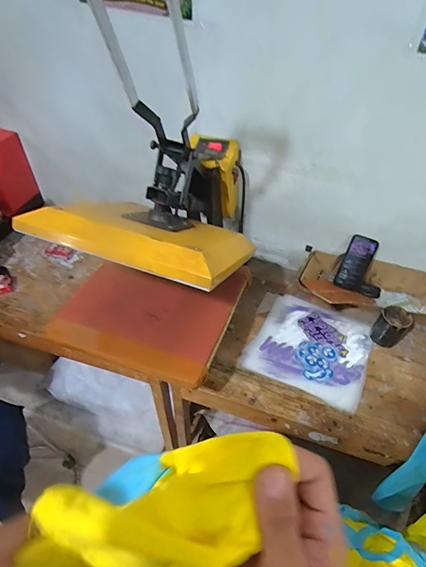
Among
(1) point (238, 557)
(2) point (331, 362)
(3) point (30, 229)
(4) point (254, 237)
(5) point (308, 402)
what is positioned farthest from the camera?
(4) point (254, 237)

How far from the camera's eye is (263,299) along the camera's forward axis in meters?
1.126

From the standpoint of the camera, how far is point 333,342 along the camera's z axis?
3.257ft

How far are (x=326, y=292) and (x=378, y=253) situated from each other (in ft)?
0.635

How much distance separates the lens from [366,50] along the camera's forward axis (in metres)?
1.230

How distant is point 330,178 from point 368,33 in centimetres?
55.2

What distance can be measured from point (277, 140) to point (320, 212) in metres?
0.253

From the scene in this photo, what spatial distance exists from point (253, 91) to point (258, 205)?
1.077ft

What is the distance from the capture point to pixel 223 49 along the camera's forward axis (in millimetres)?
1000

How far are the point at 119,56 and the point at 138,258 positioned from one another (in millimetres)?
310

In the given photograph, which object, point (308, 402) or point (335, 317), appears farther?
point (335, 317)

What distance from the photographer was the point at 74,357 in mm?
1073

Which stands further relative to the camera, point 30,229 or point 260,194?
point 260,194

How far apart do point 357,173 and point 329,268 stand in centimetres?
29.5

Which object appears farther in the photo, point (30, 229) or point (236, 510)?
point (30, 229)

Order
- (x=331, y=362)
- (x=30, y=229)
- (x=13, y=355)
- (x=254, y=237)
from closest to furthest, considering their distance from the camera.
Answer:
1. (x=30, y=229)
2. (x=331, y=362)
3. (x=254, y=237)
4. (x=13, y=355)

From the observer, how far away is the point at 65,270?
47.07 inches

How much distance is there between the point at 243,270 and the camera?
927mm

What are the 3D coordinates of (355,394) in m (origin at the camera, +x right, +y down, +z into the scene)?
(0.374, 0.292, 0.875)

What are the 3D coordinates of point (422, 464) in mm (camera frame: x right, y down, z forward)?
(492, 424, 750)

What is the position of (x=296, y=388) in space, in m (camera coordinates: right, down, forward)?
(0.219, 0.276, 0.886)

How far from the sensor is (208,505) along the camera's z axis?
19.4 centimetres

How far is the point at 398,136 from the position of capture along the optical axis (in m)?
0.908
